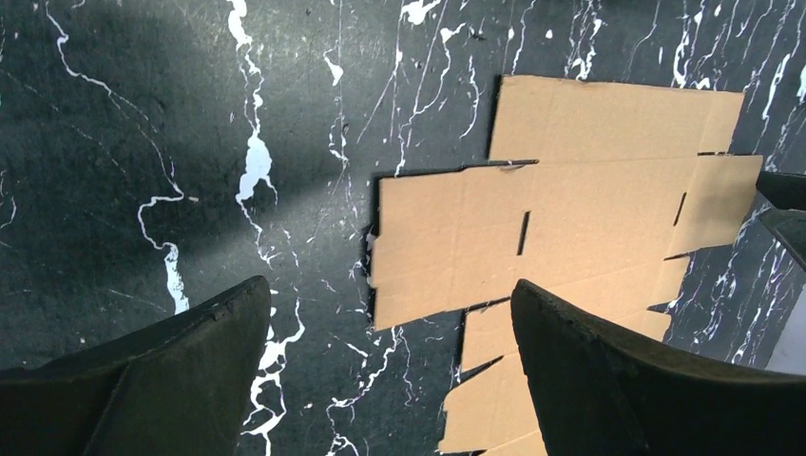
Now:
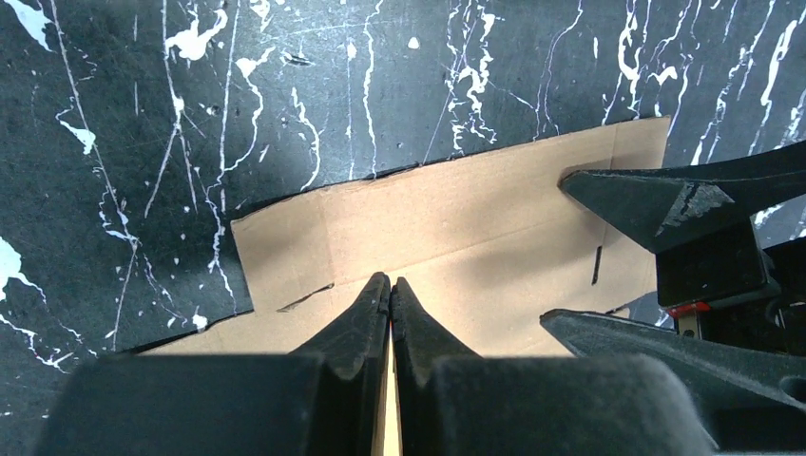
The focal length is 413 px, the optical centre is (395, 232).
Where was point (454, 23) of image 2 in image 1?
[576, 22]
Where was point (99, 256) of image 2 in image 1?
[319, 171]
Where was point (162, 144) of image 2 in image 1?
[381, 86]
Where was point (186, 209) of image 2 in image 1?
[384, 141]
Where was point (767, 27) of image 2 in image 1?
[771, 56]
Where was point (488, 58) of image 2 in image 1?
[592, 53]
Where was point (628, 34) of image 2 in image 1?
[682, 48]
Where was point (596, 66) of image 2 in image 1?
[659, 69]
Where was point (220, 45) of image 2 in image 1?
[434, 16]
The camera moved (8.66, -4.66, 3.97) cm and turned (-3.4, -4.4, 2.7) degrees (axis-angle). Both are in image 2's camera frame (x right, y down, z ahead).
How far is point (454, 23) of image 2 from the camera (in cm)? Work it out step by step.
Same point in image 1: (576, 22)
Lens distortion: small
Corrected for the turn = (576, 22) rotated by (3.4, 4.4, -2.7) degrees = (611, -28)
Disparity in x = 611 - 454 = 157 px
Pixels from centre = 611 - 395 = 216 px
Depth = (focal length × move right - pixels from centre × move ahead) / disparity = (413 × 8.66 - 216 × 3.97) / 157 = (3576.58 - 857.52) / 157 = 2719.06 / 157 = 17.3 cm
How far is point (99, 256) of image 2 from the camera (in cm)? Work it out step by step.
Same point in image 1: (319, 171)
Lens distortion: small
Corrected for the turn = (319, 171) rotated by (3.4, 4.4, -2.7) degrees = (347, 149)
Disparity in x = 347 - 99 = 248 px
Pixels from centre = 347 - 395 = -48 px
Depth = (focal length × move right - pixels from centre × move ahead) / disparity = (413 × 8.66 - (-48) × 3.97) / 248 = (3576.58 - (-190.56)) / 248 = 3767.14 / 248 = 15.2 cm
